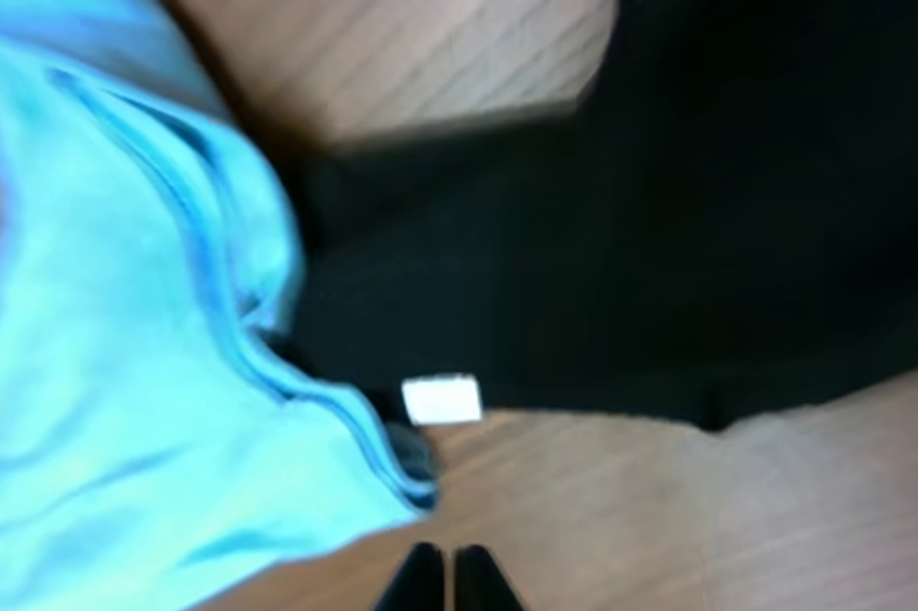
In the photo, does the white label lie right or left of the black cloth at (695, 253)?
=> left
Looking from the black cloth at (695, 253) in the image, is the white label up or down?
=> down
